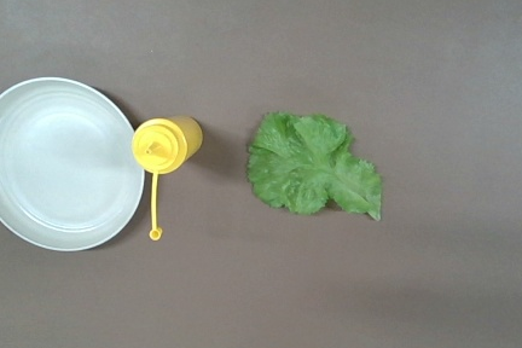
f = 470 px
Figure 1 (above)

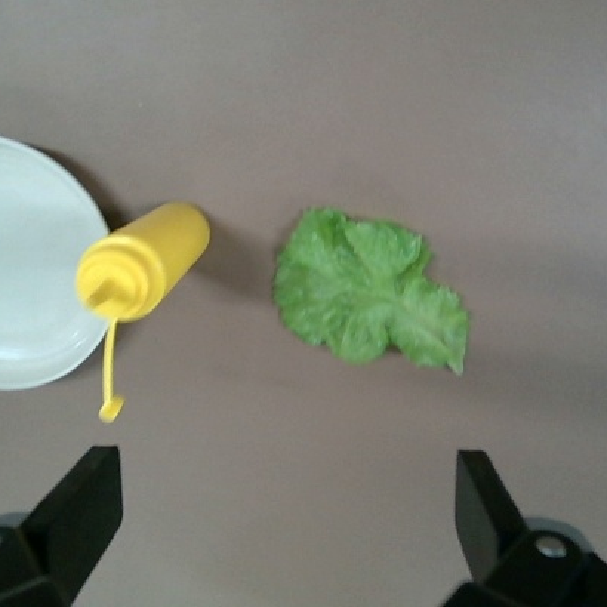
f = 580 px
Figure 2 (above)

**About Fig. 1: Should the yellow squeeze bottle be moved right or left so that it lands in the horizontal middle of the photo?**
Right

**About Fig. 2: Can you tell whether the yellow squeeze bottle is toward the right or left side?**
Left

